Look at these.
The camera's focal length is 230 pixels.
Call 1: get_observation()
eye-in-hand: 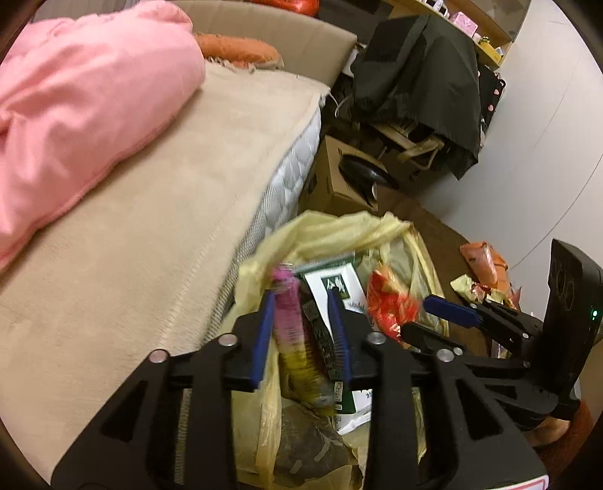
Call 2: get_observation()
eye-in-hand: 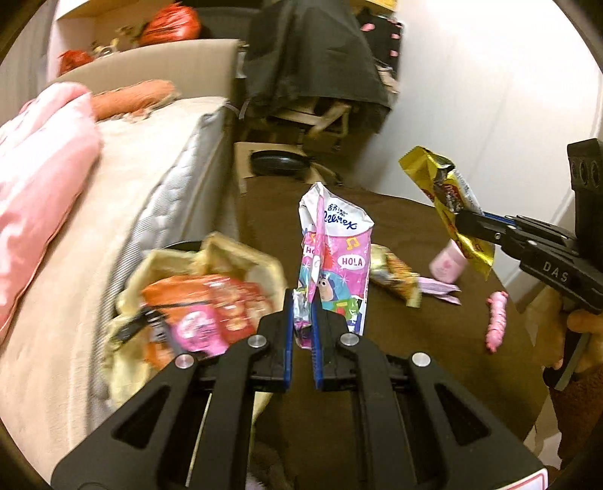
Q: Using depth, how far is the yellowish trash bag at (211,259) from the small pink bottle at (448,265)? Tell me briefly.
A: Just about 35.7 centimeters.
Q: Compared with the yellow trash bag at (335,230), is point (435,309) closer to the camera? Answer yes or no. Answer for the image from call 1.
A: yes
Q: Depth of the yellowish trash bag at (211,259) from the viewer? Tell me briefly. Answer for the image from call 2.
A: Somewhere near 28.6 centimeters.
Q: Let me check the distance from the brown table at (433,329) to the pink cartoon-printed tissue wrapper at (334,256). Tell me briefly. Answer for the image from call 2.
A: ~22.0 centimeters
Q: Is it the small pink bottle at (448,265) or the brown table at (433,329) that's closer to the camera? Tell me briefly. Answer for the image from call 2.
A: Closer: the brown table
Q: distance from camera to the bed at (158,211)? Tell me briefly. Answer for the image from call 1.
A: I'd estimate 16.0 centimeters.
